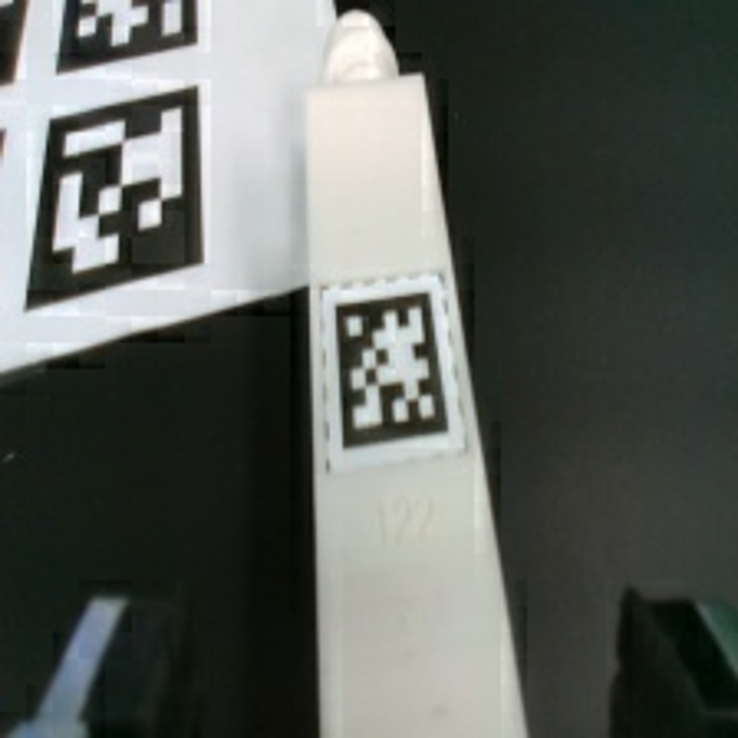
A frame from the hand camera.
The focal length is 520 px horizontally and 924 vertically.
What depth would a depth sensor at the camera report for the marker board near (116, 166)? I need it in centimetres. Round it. 17 cm
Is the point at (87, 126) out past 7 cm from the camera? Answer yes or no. yes
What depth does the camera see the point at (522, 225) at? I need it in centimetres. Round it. 16 cm
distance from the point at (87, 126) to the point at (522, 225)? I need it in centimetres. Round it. 14 cm
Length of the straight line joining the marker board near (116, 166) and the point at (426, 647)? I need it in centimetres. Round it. 14 cm
